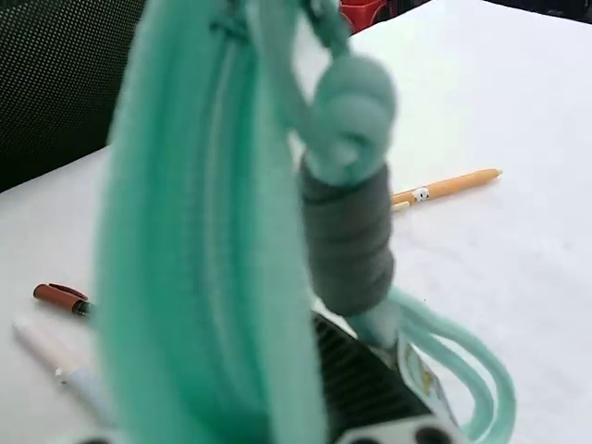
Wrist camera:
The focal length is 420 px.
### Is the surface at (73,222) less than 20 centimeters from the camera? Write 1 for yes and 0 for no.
0

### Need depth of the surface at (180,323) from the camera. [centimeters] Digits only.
11.5

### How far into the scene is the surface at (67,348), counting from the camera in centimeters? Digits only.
30.7

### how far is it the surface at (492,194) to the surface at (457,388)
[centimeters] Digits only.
14.9

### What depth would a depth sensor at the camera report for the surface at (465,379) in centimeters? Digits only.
29.2

